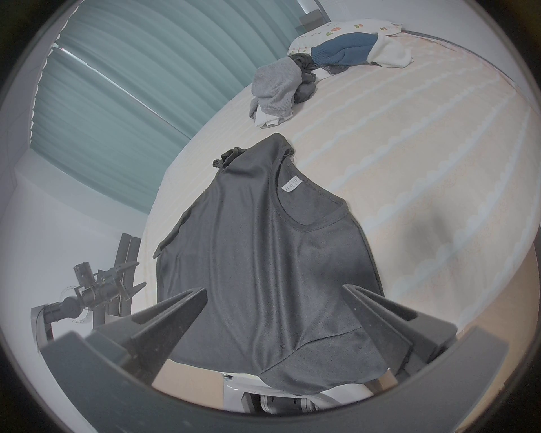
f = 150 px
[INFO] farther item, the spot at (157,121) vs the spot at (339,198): the spot at (157,121)
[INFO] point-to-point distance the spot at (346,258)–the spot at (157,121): 187.4 centimeters
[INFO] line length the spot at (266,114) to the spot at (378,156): 29.8 centimeters
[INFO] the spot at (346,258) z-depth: 15.1 centimeters
